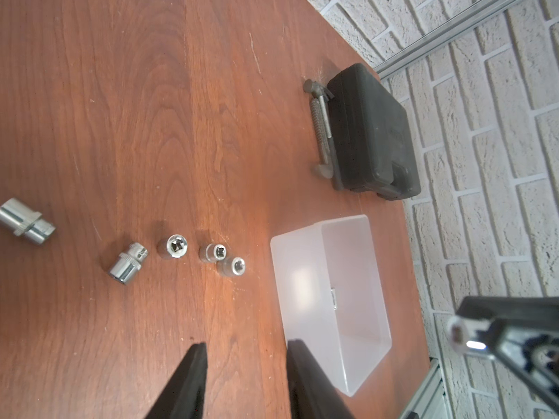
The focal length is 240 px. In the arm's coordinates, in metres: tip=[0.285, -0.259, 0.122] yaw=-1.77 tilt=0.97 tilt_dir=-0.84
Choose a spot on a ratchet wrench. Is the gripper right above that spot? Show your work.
Ratchet wrench: at (321, 123)
Going straight down, the gripper lands at: (153, 317)
Gap right in the picture ≈ 0.237 m
Gap up in the picture ≈ 0.254 m
Picture right, in the arm's axes = (cos(yaw), sin(yaw)) = (cos(-1.77), sin(-1.77)) = (-0.198, -0.980)
Picture up, in the arm's axes = (-sin(yaw), cos(yaw)) = (0.980, -0.198)
Move = gap right × picture right + gap up × picture up = 0.237 × (-0.198, -0.980) + 0.254 × (0.980, -0.198) = (0.202, -0.283) m
Goal = tip + move = (0.285, -0.259) + (0.202, -0.283) = (0.487, -0.542) m
Length of the move = √(0.202² + (-0.283)²) = 0.348 m
Lined up (within 0.02 m)? 0.348 ≥ 0.02, so no
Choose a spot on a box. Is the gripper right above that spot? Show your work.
Box: at (303, 289)
Going straight down, the gripper lands at: (153, 317)
Gap right in the picture ≈ 0.127 m
Gap up in the picture ≈ 0.016 m
Picture right, in the arm's axes = (cos(yaw), sin(yaw)) = (cos(-1.77), sin(-1.77)) = (-0.198, -0.980)
Picture up, in the arm's axes = (-sin(yaw), cos(yaw)) = (0.980, -0.198)
Move = gap right × picture right + gap up × picture up = 0.127 × (-0.198, -0.980) + 0.016 × (0.980, -0.198) = (-0.009, -0.128) m
Goal = tip + move = (0.285, -0.259) + (-0.009, -0.128) = (0.276, -0.387) m
Length of the move = √((-0.009)² + (-0.128)²) = 0.128 m
Lined up (within 0.02 m)? 0.128 ≥ 0.02, so no
